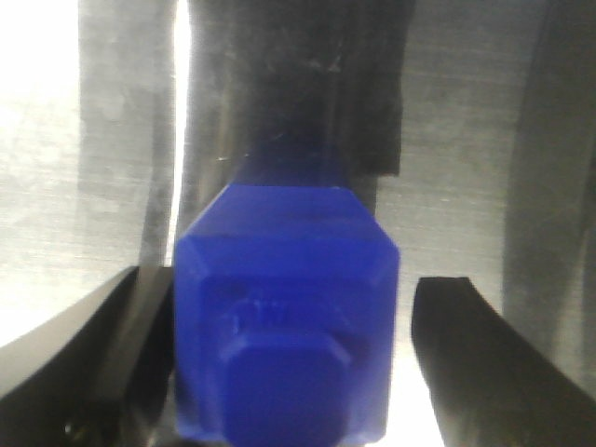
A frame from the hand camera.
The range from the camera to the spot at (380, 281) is 0.085 metres.
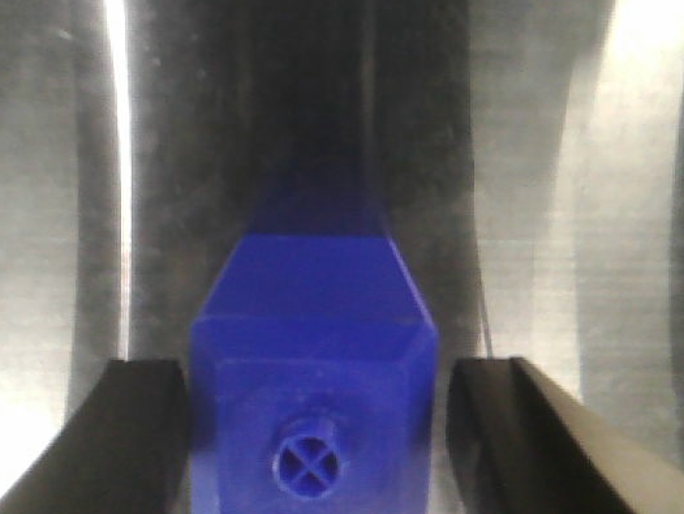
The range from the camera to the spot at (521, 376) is 0.105 metres.
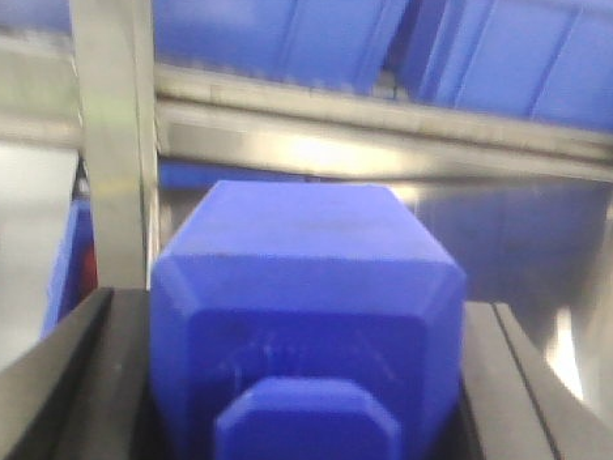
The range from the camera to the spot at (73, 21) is 0.517 metres.
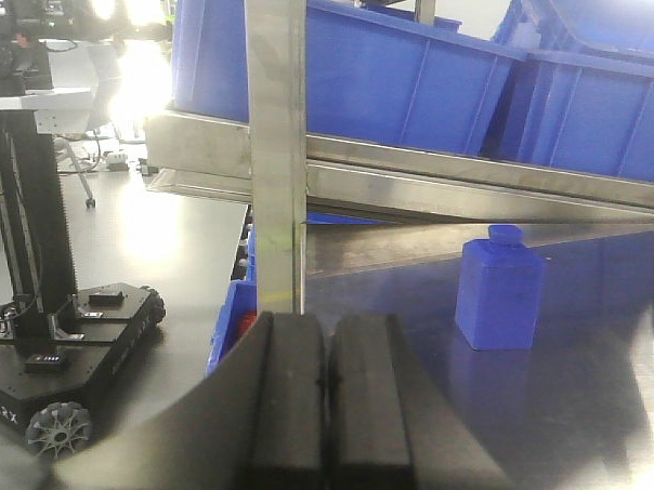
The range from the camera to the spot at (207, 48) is 0.654 metres.
